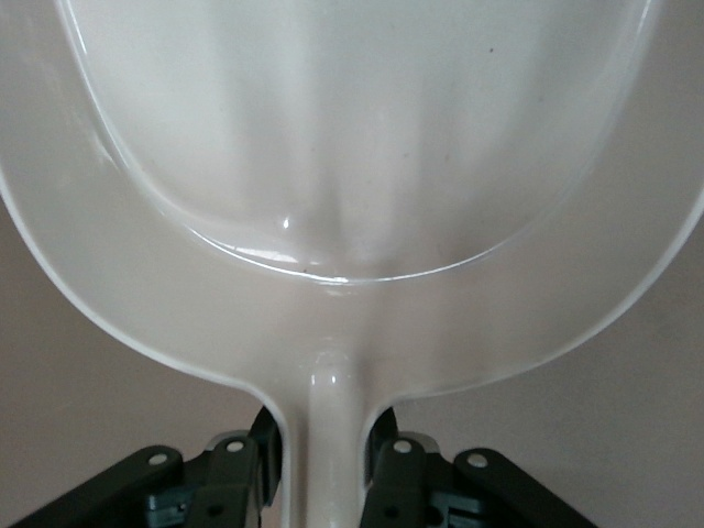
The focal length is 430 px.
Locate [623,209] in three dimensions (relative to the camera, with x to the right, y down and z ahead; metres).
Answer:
(0.091, -0.020, 0.143)

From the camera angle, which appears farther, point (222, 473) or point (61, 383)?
point (61, 383)

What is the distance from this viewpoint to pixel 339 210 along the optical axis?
183mm

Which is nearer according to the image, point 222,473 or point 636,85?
point 222,473

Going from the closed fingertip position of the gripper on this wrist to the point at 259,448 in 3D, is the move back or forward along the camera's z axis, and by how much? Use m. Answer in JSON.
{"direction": "back", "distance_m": 0.045}

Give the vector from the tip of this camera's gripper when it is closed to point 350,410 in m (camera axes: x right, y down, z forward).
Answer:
(0.009, -0.015, -0.022)

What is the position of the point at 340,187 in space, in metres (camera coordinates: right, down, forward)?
(-0.006, -0.034, 0.180)

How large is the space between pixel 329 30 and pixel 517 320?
0.416 ft

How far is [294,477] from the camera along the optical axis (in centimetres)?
13.3

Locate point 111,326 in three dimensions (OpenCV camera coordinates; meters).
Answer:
(-0.077, 0.018, 0.133)

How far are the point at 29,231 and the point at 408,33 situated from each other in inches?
5.67

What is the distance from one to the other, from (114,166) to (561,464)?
25.8cm

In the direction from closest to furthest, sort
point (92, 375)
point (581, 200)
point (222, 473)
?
point (222, 473)
point (581, 200)
point (92, 375)

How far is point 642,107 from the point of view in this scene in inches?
5.78

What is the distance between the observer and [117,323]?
135 millimetres

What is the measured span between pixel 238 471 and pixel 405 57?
0.488 feet

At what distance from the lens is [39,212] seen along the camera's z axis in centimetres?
13.5

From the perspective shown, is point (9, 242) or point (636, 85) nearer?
point (636, 85)

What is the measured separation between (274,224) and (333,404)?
8.3 centimetres

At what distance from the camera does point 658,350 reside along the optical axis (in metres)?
0.191

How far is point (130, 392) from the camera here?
9.49 inches

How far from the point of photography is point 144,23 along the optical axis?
15.9 centimetres

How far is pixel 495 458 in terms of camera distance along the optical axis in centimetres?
11.0

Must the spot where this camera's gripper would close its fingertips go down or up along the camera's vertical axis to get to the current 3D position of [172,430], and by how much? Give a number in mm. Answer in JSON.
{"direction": "down", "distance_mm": 33}

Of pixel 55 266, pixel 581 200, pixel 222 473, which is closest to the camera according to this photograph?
pixel 222 473

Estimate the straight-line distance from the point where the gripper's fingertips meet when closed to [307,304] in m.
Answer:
0.051

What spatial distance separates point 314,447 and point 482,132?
0.132 m
